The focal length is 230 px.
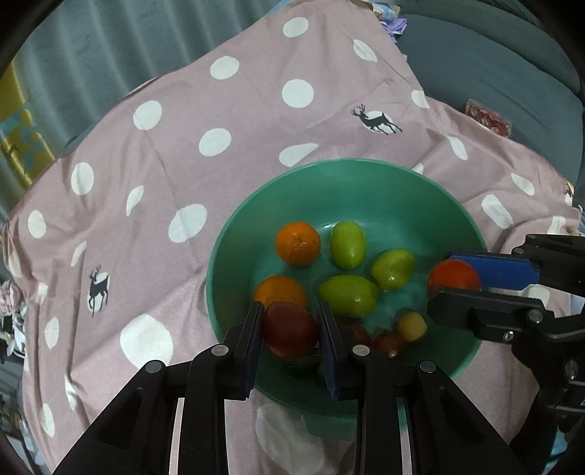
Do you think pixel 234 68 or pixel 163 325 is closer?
pixel 163 325

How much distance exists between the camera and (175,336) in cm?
20.1

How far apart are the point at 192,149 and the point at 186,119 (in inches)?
3.01

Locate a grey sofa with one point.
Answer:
(494, 73)

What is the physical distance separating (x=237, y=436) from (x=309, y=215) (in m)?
0.223

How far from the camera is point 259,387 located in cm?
10.2

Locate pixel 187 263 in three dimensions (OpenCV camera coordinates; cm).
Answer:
(-12.8, 1.7, 25.8)

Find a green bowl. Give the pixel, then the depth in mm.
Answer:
(366,175), 198 mm

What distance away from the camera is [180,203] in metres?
0.327

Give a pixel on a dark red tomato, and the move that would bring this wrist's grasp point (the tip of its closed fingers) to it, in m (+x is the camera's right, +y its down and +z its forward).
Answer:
(290,329), offset (0.000, 0.002, -0.030)

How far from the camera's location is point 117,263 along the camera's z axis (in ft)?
0.937

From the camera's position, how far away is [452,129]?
37.1 centimetres

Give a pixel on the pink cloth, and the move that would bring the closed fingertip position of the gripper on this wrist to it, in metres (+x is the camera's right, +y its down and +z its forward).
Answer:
(219, 110), offset (-0.147, -0.326, 0.257)

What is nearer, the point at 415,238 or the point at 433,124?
the point at 415,238

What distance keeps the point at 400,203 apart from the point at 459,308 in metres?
0.150

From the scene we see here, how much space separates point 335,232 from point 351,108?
34.3cm

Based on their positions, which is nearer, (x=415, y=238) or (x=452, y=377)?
(x=452, y=377)

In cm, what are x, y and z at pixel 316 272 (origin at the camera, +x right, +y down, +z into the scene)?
(2.5, 2.2, 21.8)

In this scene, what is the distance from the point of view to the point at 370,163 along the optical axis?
0.619 feet

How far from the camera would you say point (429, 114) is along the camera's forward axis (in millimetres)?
380

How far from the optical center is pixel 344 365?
0.238 feet
